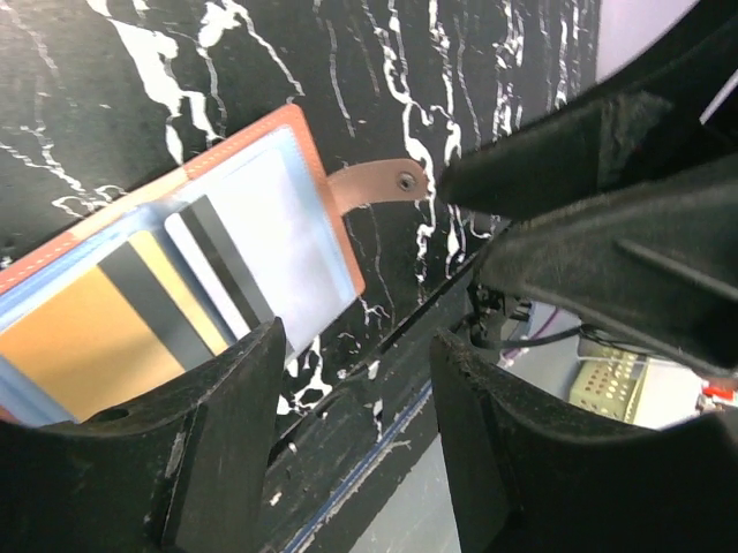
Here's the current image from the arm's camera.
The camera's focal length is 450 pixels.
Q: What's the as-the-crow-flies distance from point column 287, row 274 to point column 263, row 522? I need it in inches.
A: Approximately 5.6 in.
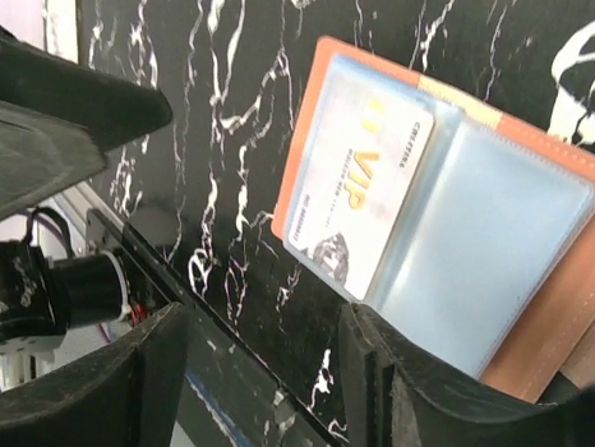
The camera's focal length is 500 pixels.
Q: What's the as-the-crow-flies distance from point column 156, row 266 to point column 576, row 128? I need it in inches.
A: Approximately 12.9 in.
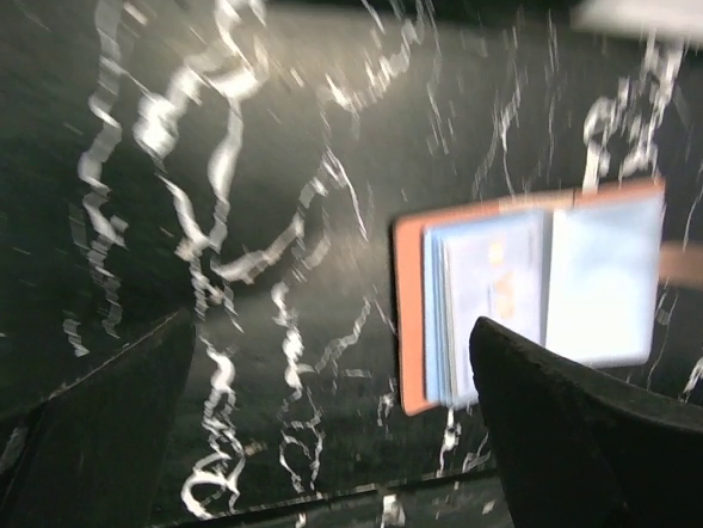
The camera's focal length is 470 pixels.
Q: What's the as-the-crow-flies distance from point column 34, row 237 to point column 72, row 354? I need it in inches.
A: Approximately 1.9 in.
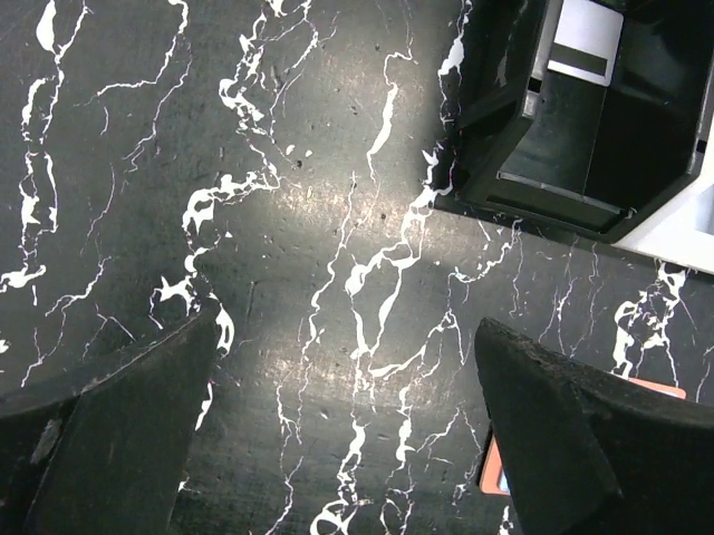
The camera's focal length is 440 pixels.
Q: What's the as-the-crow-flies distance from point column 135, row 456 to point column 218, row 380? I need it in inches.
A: Approximately 7.1 in.
